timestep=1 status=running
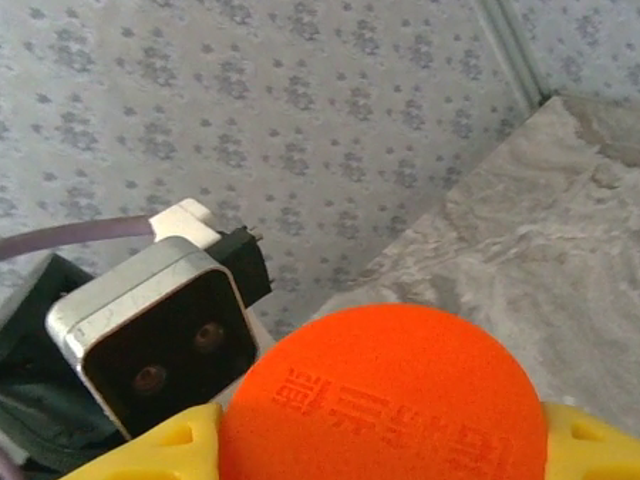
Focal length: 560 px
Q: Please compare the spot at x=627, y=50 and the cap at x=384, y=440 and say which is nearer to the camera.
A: The cap at x=384, y=440.
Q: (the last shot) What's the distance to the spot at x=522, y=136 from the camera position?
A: ~30.0 inches.
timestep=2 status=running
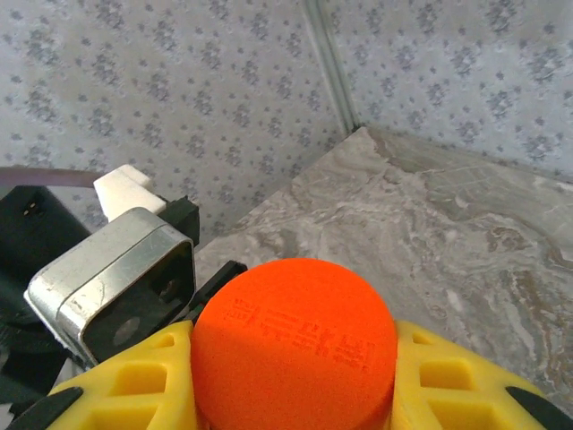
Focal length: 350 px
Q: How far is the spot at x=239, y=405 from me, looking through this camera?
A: ~2.8 inches.
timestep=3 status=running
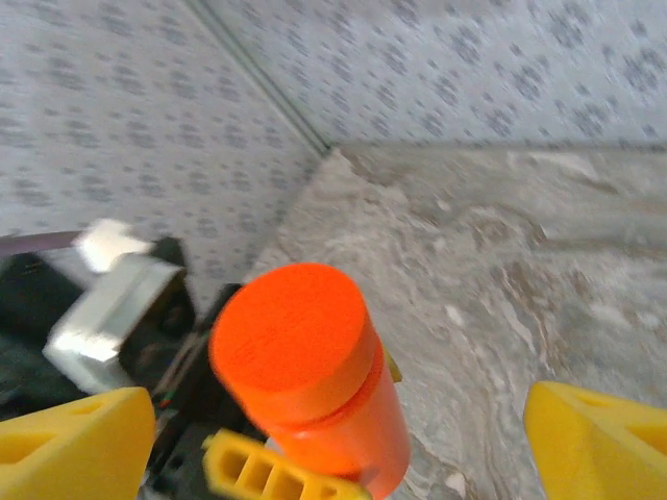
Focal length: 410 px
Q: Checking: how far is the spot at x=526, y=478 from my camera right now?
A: ~14.1 inches.
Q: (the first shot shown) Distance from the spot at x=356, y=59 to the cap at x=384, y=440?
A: ~27.9 inches.
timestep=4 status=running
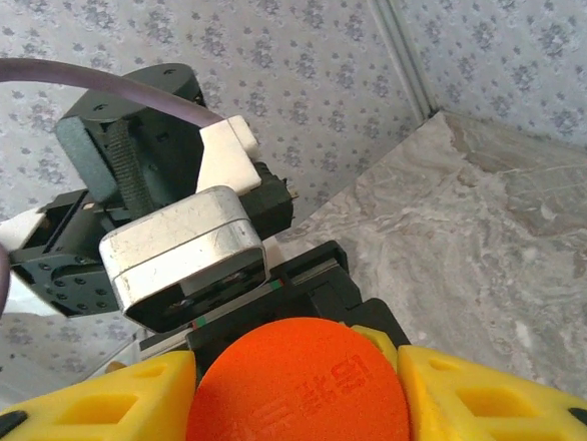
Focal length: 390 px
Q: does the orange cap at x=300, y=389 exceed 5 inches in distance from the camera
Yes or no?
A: No.
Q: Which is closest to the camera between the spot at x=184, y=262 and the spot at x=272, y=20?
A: The spot at x=184, y=262.
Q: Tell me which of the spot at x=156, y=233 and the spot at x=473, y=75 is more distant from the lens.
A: The spot at x=473, y=75.
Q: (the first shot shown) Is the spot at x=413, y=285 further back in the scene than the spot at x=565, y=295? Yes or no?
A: Yes.
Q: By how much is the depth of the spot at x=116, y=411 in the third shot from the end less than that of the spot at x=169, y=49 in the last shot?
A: 22.6 inches.
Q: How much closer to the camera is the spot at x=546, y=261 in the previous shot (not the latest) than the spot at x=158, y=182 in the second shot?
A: 9.3 inches.
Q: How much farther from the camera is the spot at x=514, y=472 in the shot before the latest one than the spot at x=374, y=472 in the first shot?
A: 11.4 inches.
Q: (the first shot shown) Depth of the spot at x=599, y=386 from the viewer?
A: ~17.7 inches.
